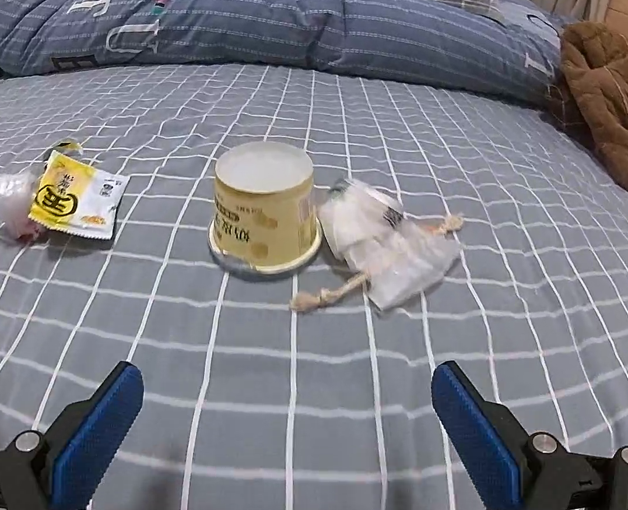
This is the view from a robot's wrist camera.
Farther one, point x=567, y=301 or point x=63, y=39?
Point x=63, y=39
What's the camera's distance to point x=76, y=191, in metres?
0.265 m
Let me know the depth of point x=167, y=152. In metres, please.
0.371 m
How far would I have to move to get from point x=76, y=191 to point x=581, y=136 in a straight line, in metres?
0.948 m
